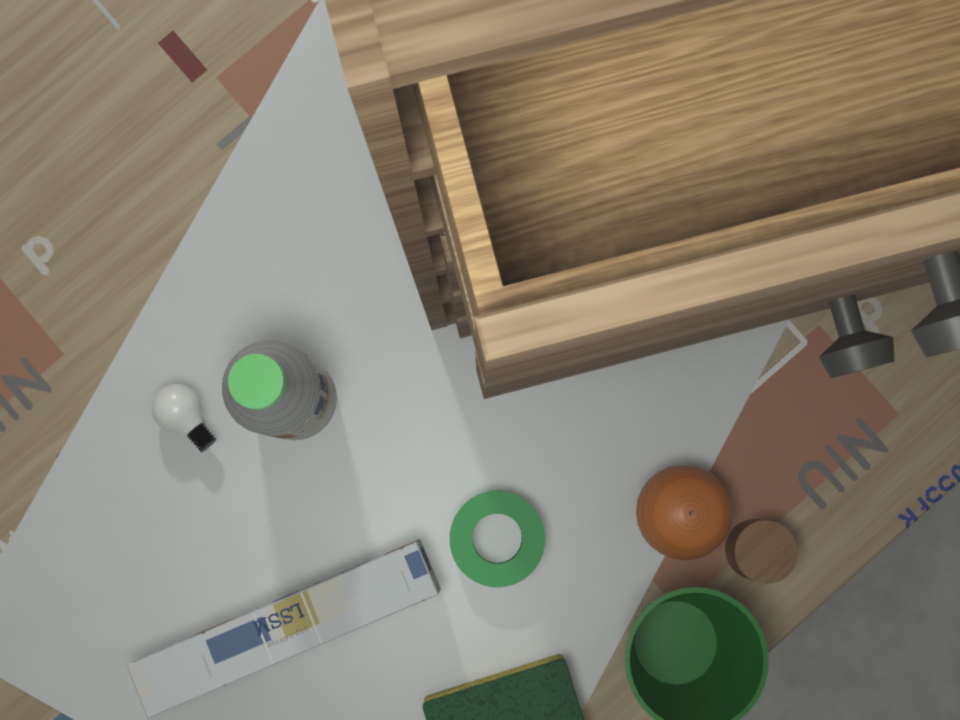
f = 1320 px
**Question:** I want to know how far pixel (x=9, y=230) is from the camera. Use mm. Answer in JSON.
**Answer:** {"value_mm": 882}

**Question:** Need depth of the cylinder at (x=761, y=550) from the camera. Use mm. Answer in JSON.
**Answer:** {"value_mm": 827}

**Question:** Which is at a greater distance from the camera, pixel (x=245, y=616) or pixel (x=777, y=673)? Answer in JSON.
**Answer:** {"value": "pixel (x=777, y=673)"}

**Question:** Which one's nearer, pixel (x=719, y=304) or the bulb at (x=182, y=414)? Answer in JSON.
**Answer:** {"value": "pixel (x=719, y=304)"}

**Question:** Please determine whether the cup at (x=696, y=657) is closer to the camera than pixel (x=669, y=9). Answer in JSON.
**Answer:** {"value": false}

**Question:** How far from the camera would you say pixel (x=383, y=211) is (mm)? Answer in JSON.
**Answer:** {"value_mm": 882}

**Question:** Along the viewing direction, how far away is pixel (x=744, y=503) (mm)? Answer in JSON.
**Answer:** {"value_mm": 864}

